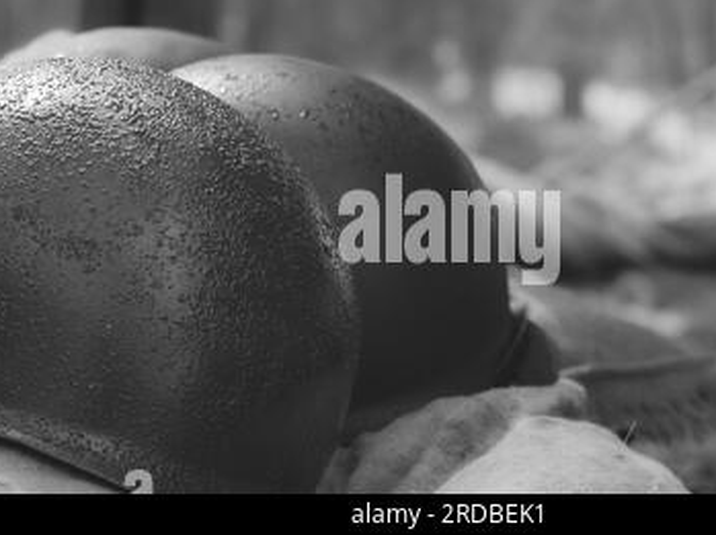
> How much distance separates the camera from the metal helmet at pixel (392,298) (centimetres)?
112.1 cm
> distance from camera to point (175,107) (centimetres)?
100.3 cm
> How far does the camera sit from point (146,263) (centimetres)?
96.0 cm
